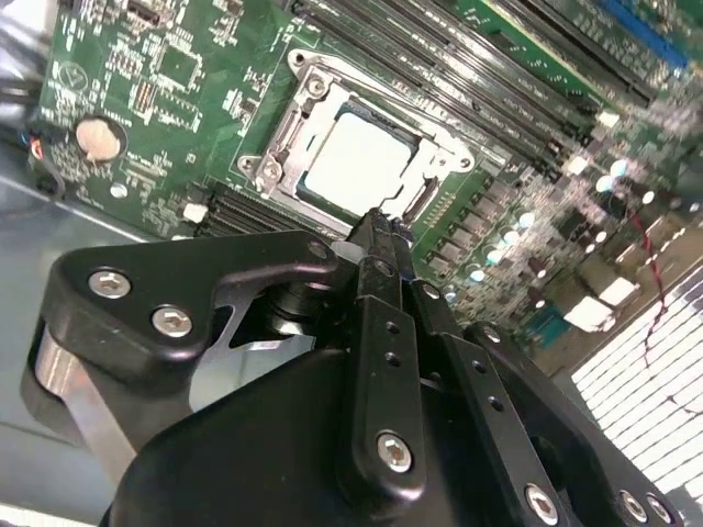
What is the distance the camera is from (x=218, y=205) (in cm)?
22.1

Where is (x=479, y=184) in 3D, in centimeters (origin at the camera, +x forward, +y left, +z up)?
(22.5, -6.7, 4.0)

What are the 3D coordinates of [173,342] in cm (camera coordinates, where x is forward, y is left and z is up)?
(6.6, 2.7, -1.2)

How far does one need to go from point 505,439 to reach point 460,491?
0.01 m

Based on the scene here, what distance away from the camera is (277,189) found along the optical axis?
22.1 centimetres

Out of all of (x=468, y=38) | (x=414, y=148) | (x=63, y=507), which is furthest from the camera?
(x=414, y=148)

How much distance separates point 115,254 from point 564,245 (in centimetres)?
23.5

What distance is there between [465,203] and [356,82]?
0.08 meters

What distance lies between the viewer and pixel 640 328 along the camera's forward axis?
22.3 centimetres

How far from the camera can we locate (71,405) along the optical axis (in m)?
0.07

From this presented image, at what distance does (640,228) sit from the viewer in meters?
0.22

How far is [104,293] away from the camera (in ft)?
0.22

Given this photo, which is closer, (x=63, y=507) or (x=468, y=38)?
(x=63, y=507)

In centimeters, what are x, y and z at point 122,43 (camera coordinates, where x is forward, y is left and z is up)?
(18.8, 9.9, 9.5)

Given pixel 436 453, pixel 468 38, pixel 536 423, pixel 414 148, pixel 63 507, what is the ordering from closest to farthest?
pixel 436 453 → pixel 536 423 → pixel 63 507 → pixel 468 38 → pixel 414 148

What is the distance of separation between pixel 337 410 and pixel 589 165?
0.20m

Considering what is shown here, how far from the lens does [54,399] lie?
75 millimetres

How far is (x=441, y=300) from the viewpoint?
12.2 centimetres

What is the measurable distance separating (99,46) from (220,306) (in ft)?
0.55

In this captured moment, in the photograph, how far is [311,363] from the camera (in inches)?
3.18

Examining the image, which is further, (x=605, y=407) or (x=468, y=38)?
(x=605, y=407)

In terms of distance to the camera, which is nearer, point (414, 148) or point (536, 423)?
point (536, 423)

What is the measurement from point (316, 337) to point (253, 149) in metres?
0.13
